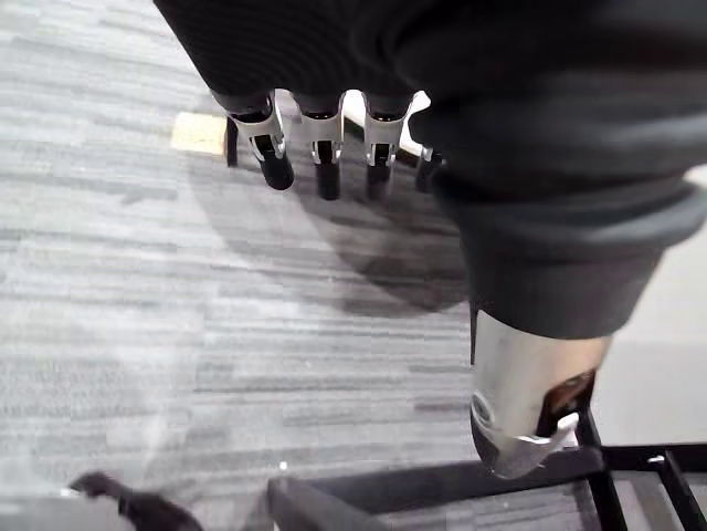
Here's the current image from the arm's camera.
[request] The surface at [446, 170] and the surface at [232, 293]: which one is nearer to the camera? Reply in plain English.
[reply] the surface at [446, 170]
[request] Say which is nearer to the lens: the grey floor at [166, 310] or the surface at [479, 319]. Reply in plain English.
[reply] That's the surface at [479, 319].
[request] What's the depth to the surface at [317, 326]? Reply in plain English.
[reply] Approximately 63.8 cm.
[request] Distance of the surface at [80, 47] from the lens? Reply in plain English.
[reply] 76.9 cm or so.
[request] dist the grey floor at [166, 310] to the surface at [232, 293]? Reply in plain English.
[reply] approx 10.8 cm
